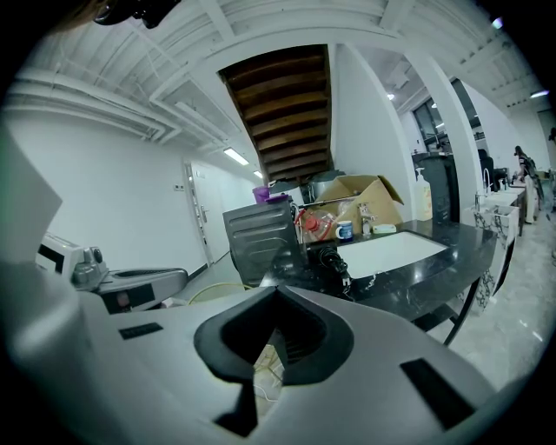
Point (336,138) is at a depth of 184.8 cm.
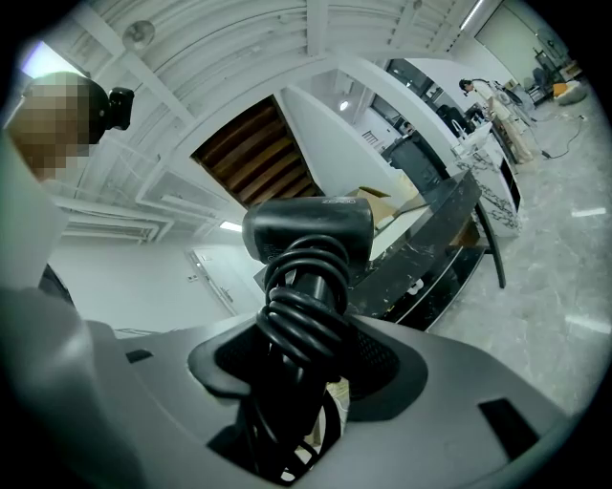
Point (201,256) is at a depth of 237.7 cm.
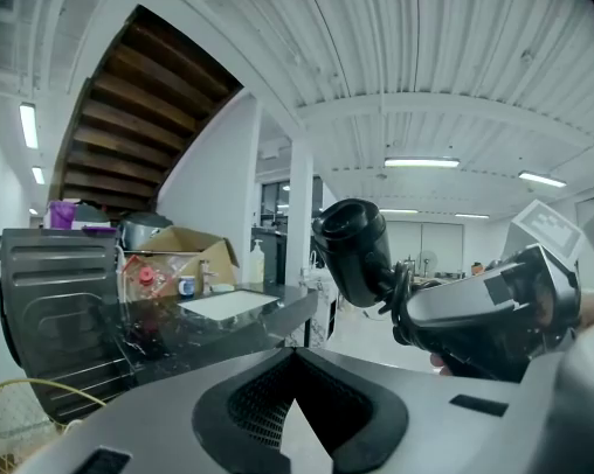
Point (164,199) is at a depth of 210.3 cm.
